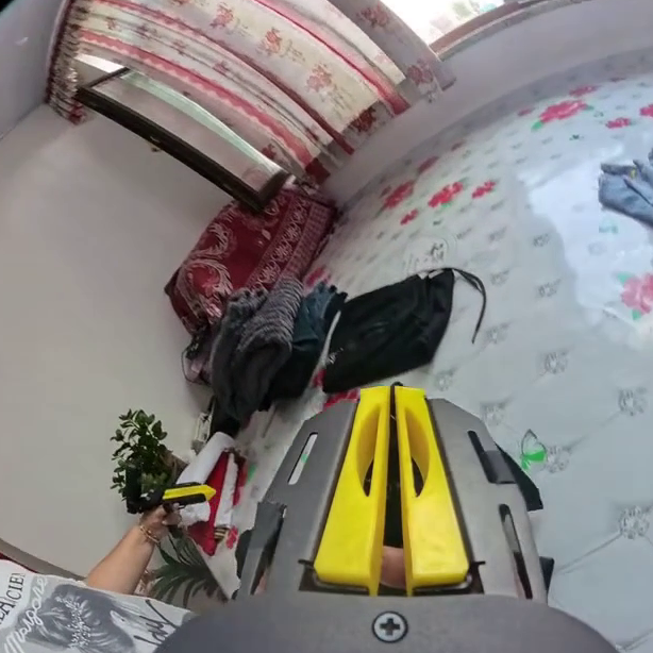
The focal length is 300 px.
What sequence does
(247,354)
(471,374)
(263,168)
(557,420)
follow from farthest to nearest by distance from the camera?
(263,168), (247,354), (471,374), (557,420)

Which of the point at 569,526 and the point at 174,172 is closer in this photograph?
the point at 569,526

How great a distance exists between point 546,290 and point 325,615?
2.115ft

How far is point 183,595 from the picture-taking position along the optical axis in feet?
4.622

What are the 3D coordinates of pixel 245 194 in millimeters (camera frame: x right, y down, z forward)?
(-564, -909, 1966)

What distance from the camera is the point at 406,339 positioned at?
685 mm

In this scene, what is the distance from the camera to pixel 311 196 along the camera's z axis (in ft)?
7.244

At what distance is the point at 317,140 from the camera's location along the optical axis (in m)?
1.935

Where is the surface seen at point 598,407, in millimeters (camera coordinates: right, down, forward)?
(384, 95, 297)

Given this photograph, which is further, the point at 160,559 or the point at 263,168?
the point at 263,168

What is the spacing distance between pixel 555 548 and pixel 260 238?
6.840ft

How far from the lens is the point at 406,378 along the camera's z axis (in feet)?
2.228

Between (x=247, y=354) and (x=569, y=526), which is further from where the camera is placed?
(x=247, y=354)

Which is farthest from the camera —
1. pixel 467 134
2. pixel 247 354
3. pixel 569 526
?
pixel 467 134

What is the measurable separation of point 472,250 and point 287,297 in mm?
595

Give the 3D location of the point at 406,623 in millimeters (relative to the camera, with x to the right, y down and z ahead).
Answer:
(12, 52, 34)

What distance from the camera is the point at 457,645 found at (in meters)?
0.028

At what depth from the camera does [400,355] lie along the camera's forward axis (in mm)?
690

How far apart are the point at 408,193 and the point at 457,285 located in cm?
95.0

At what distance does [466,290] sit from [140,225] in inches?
93.24

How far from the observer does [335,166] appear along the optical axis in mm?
2062

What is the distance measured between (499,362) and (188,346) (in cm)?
211.4

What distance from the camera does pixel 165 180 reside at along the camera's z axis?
220.9 centimetres
